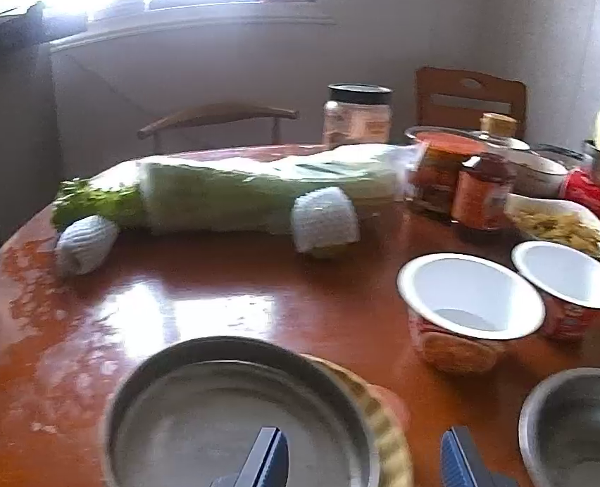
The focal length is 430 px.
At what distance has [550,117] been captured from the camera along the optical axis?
1.21 m

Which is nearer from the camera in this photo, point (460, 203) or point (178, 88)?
point (460, 203)

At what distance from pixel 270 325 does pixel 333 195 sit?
143mm

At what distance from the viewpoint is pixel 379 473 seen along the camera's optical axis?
0.611 ft

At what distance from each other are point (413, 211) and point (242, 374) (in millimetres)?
379

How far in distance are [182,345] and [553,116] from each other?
4.551 ft

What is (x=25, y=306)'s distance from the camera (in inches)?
14.50

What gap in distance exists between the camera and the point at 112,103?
1266 mm

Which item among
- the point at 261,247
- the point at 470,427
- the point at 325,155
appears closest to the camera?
the point at 470,427

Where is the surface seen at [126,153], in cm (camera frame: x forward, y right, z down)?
(134.7, -58.1, -31.8)

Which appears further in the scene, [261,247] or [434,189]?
[434,189]

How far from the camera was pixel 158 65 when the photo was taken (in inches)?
49.69

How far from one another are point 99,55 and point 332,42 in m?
0.76

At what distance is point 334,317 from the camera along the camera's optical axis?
35.4 centimetres

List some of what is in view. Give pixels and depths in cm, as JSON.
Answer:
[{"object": "round wooden table", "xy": [42, 342], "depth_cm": 32.4}, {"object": "steel plate", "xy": [204, 440], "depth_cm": 20.6}, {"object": "yellow plate", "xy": [394, 469], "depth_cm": 18.8}, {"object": "wrapped cabbage", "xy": [260, 187], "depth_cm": 43.7}, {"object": "steel bowl", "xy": [598, 454], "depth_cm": 21.4}]

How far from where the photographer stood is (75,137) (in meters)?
1.27

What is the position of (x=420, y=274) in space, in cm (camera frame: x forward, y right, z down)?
(32.8, 9.4, 2.3)

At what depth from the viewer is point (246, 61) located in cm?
132.6
